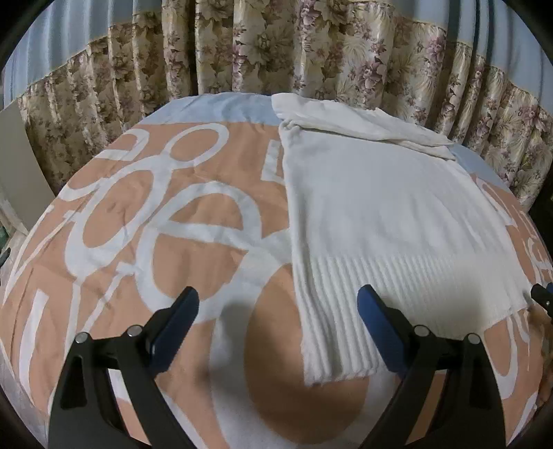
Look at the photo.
The camera sees the white sweater near column 373, row 221 at a depth of 7.4 inches.
Seen from the camera, of the spot at column 198, row 55 and the spot at column 347, row 272 the further one is the spot at column 198, row 55.
The camera depth at the spot at column 112, row 344 is 2.1 inches.
Along the depth axis, the spot at column 320, row 65 lies beyond the spot at column 310, row 169 by 12.9 inches.
The image puts the spot at column 361, row 70 at a depth of 20.6 inches.
The z-distance from the camera to the spot at column 324, row 163 is 10.0 inches.
